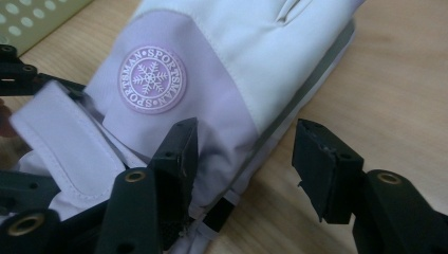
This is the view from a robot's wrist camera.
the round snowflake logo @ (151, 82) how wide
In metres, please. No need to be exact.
0.03 metres
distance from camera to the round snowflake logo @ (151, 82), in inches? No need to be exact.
4 inches
